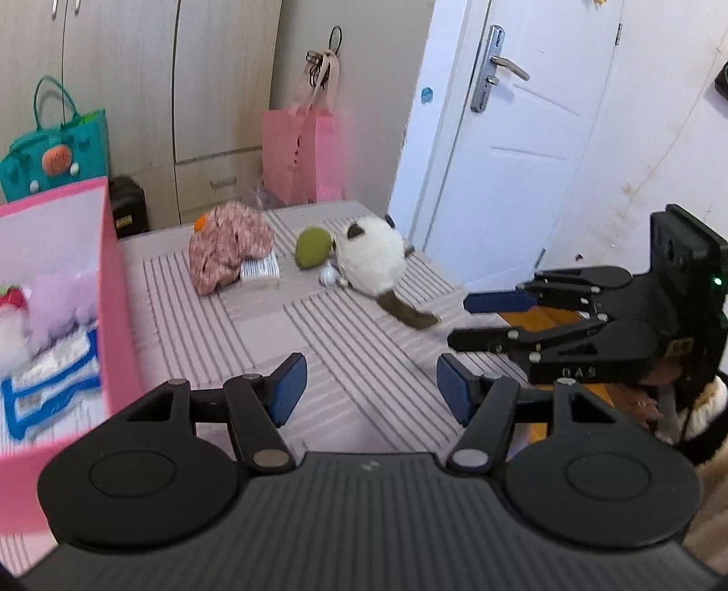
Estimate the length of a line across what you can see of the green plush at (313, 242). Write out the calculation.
Physical size ≈ 4.9 cm
Opposite edges: (309, 268), (317, 226)
Size in pixels = sqrt((317 - 309)^2 + (268 - 226)^2) = 43 px
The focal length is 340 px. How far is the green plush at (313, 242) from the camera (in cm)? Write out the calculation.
Distance from the camera = focal length * physical size / size in pixels = 340 * 4.9 / 43 = 38.7 cm
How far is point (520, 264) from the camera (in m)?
1.33
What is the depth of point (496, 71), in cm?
64.5
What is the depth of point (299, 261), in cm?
37.9
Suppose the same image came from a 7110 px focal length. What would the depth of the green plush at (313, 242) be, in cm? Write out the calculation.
Distance from the camera = focal length * physical size / size in pixels = 7110 * 4.9 / 43 = 810.2 cm
